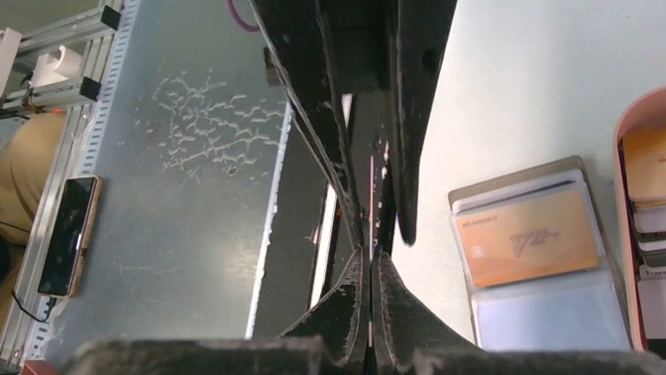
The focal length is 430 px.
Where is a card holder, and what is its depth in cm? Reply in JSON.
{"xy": [545, 290], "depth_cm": 29.7}
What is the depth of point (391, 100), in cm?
16.9
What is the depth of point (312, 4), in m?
0.129
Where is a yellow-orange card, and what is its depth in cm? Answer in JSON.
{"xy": [527, 240], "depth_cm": 30.2}
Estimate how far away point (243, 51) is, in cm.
51.5
